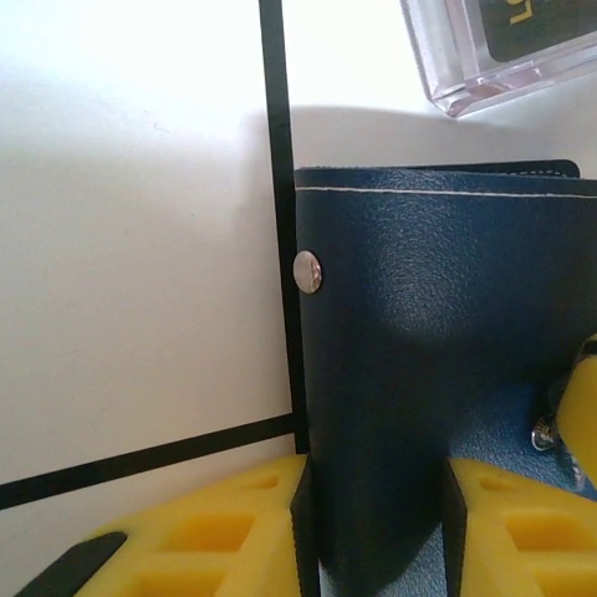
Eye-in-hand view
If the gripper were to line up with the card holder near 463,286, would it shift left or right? Right.
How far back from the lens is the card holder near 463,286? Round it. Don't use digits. Eight centimetres.
